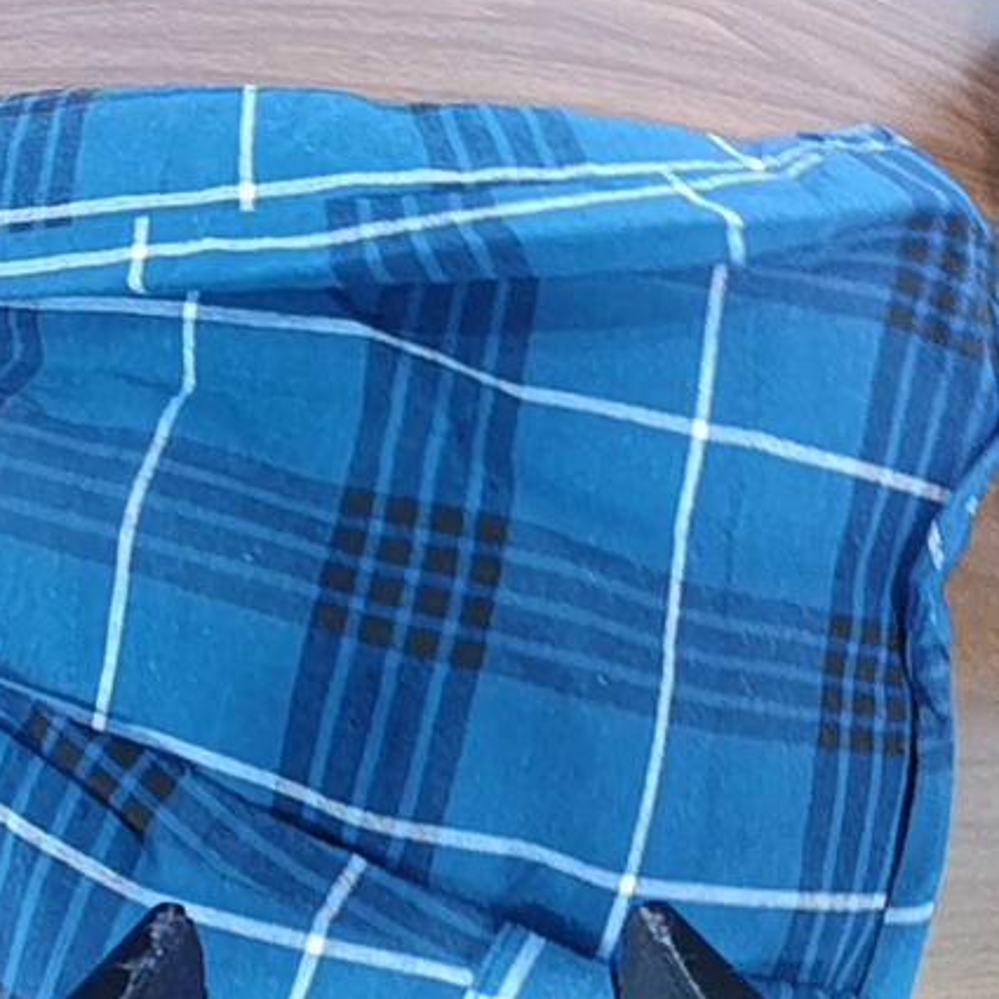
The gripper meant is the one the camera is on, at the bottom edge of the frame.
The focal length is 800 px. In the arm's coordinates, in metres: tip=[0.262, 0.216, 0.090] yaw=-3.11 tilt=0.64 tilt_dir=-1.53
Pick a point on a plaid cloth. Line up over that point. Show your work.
Plaid cloth: at (381, 537)
Going straight down, the gripper lands at: (413, 856)
Error right in the picture: about -0.005 m
Error up in the picture: about 0.069 m
Picture right, in the arm's axes = (cos(yaw), sin(yaw)) = (cos(-3.11), sin(-3.11)) = (-1.000, -0.032)
Picture up, in the arm's axes = (-sin(yaw), cos(yaw)) = (0.032, -1.000)
Move = error right * picture right + error up * picture up = -0.005 * (-1.000, -0.032) + 0.069 * (0.032, -1.000) = (0.007, -0.069) m
New position = tip + move = (0.262, 0.216) + (0.007, -0.069) = (0.269, 0.147) m
Distance to move = sqrt(0.007^2 + (-0.069)^2) = 0.069 m
Lined up before moving (within 0.02 m)? 0.069 >= 0.02, so no
